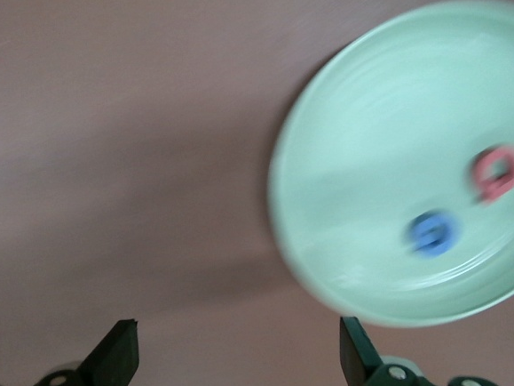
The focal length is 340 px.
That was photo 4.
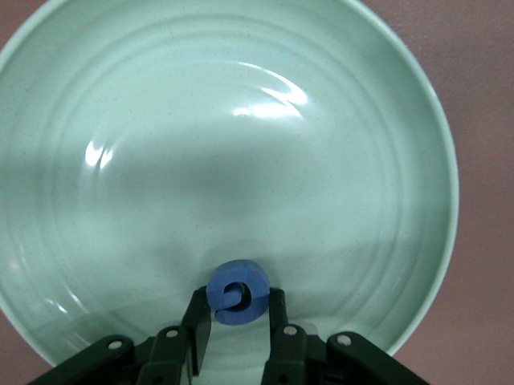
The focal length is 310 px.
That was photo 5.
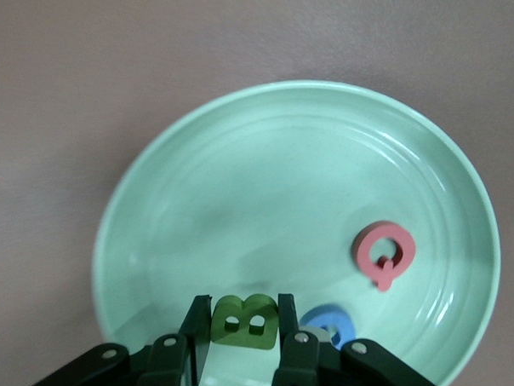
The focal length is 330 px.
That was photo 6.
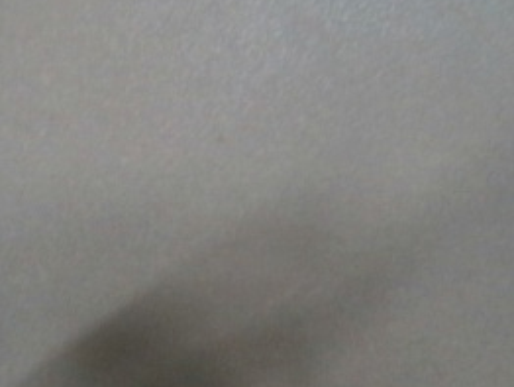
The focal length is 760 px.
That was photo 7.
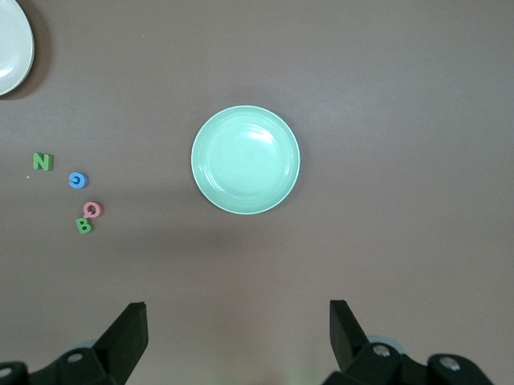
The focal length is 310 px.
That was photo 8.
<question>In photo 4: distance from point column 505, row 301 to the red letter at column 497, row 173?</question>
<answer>10.8 cm.</answer>
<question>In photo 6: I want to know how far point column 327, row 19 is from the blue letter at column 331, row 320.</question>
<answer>15.8 cm.</answer>
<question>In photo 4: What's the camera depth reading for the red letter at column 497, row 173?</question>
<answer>22.2 cm.</answer>
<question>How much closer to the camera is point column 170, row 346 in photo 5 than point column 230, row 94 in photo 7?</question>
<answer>4.2 cm.</answer>
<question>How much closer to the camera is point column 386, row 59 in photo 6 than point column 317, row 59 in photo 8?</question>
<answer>39.8 cm.</answer>
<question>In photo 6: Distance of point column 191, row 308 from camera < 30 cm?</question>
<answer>Yep.</answer>
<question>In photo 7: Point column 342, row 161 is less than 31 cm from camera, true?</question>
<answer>Yep.</answer>
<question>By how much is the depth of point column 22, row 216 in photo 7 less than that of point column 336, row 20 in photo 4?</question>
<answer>5.1 cm.</answer>
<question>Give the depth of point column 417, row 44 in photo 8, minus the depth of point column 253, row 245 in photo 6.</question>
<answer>37.1 cm.</answer>
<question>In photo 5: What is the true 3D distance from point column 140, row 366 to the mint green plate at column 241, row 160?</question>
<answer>8.8 cm.</answer>
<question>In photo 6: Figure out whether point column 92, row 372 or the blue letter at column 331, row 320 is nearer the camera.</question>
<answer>Point column 92, row 372.</answer>
